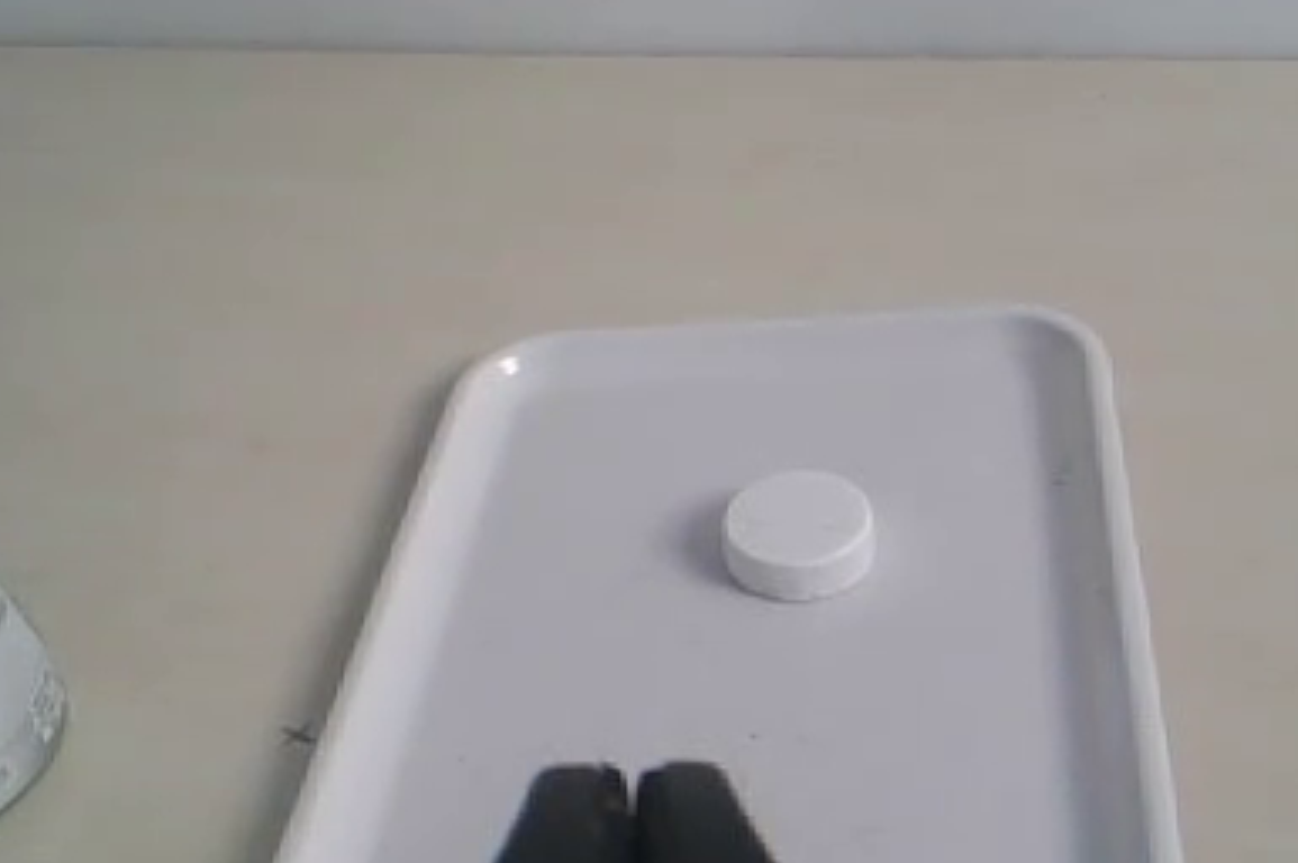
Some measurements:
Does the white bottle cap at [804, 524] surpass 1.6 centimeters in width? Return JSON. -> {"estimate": true}
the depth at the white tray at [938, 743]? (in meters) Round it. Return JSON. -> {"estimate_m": 0.39}
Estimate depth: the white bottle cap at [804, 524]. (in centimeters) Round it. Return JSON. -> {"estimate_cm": 44}
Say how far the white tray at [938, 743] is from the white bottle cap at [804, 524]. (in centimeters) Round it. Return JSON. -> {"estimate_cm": 7}
